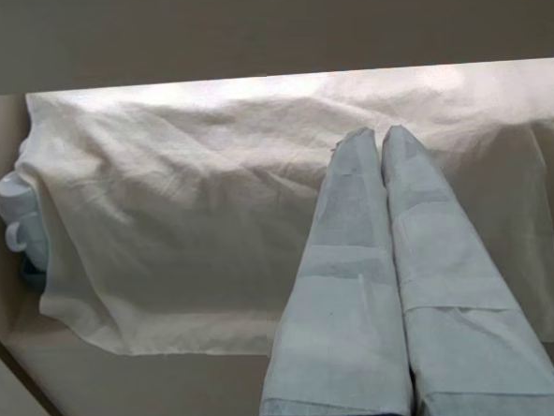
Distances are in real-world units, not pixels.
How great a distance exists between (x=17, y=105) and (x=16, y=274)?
232 millimetres

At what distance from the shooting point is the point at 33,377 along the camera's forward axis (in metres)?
0.902

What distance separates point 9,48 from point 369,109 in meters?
0.419

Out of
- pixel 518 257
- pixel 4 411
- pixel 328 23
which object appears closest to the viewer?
pixel 328 23

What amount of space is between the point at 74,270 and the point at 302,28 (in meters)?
0.510

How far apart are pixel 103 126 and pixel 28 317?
28.4cm

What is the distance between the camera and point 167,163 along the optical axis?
30.34 inches

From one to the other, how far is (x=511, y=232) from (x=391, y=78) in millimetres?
244

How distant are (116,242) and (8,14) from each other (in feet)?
1.250

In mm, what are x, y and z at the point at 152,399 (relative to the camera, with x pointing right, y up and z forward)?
(-181, -281, 923)

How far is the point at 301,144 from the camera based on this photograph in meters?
0.750

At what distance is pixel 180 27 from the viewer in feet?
1.529

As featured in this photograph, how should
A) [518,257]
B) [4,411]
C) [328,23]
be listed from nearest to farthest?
[328,23]
[518,257]
[4,411]

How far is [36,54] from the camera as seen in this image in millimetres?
494

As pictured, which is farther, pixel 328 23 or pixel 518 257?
pixel 518 257

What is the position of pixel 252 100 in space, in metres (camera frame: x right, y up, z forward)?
(-0.029, 0.137, 0.773)

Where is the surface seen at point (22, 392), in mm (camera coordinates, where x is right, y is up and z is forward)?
(-355, -259, 898)

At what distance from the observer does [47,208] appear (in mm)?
784

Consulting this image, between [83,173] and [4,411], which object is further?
[4,411]

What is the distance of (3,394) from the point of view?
2.977 ft

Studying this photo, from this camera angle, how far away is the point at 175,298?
0.819 meters

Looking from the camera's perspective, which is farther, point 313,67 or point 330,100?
point 330,100

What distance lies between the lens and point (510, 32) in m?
0.447
